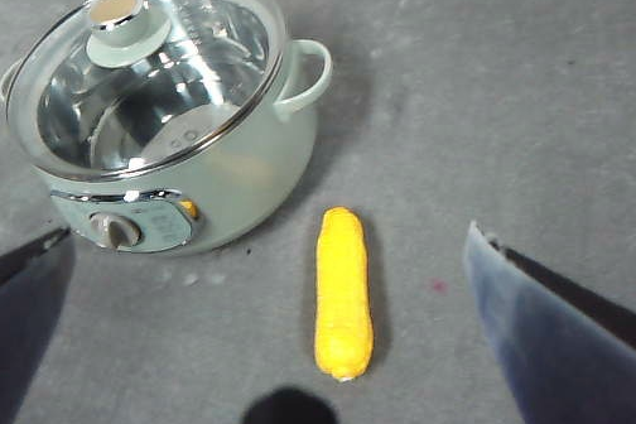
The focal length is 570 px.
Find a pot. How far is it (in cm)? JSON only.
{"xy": [162, 115], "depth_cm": 57.2}
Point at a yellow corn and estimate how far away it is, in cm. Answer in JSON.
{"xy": [343, 331], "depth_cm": 39.0}
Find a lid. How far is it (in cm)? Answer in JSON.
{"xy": [94, 106], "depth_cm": 52.8}
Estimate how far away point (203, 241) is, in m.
0.46
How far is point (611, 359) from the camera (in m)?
0.07
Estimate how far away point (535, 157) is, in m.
0.48
